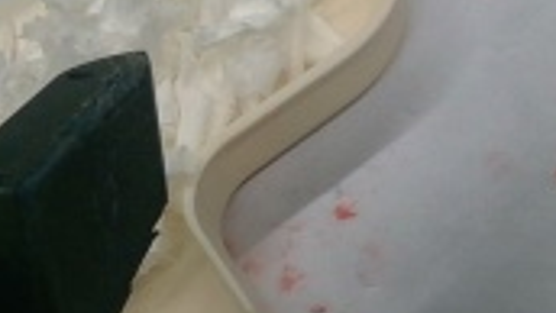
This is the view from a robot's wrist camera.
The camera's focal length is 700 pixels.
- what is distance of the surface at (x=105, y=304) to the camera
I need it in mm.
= 90
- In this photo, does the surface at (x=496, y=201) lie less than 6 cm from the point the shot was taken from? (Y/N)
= N.
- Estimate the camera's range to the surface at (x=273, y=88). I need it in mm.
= 150
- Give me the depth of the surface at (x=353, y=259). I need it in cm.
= 14.2
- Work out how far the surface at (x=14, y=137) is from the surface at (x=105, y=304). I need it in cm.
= 2.3
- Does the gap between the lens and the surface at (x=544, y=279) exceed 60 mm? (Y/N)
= Y.
